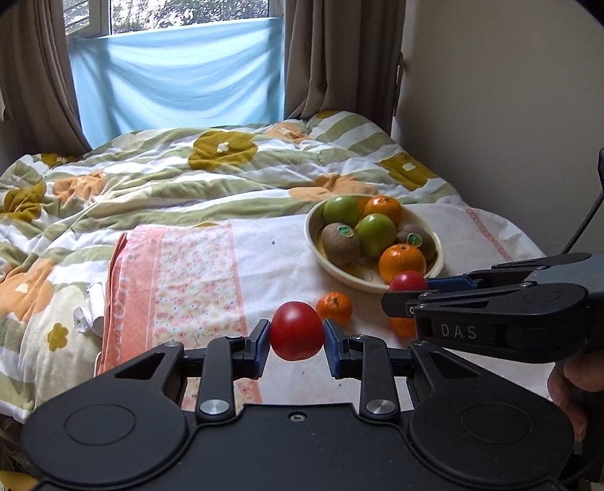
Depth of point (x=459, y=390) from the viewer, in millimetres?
Around 62 millimetres.
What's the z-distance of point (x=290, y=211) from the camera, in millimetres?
Around 753 millimetres.
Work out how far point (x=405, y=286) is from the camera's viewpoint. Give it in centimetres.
Around 19.2 centimetres.
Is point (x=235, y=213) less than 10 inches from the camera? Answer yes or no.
No.
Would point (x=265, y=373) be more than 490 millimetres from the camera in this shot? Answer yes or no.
No.
